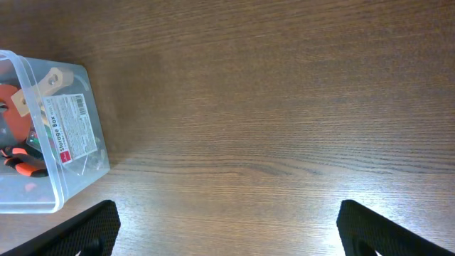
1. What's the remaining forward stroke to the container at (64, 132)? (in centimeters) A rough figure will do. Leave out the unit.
17
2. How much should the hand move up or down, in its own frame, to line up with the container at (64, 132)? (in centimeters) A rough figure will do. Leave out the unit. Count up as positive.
-5
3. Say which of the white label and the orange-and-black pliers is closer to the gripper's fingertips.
white label
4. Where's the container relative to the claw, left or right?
left
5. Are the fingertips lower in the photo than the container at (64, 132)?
yes
